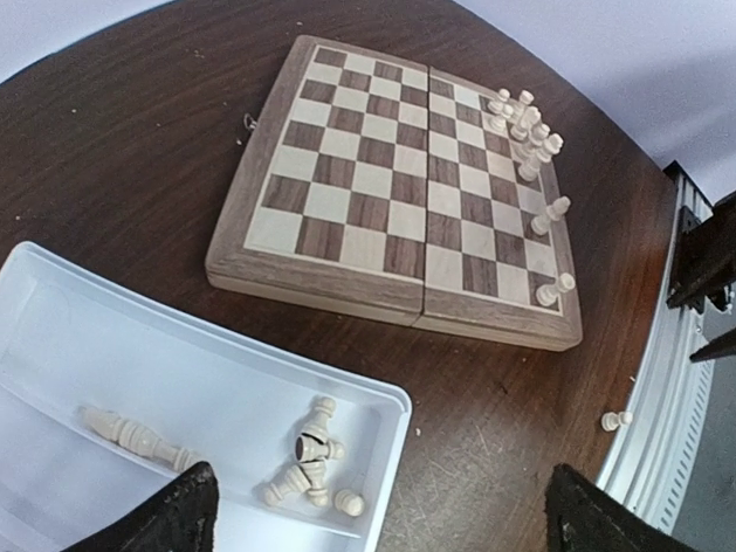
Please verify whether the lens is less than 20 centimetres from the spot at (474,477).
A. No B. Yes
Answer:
A. No
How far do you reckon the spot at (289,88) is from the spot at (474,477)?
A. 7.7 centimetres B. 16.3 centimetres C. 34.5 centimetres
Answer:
C. 34.5 centimetres
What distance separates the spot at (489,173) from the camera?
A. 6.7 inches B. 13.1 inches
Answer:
B. 13.1 inches
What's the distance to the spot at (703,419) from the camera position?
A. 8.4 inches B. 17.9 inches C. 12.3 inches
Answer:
C. 12.3 inches
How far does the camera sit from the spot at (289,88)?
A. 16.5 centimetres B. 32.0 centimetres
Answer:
B. 32.0 centimetres
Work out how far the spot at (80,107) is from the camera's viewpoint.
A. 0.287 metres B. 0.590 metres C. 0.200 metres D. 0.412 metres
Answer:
A. 0.287 metres
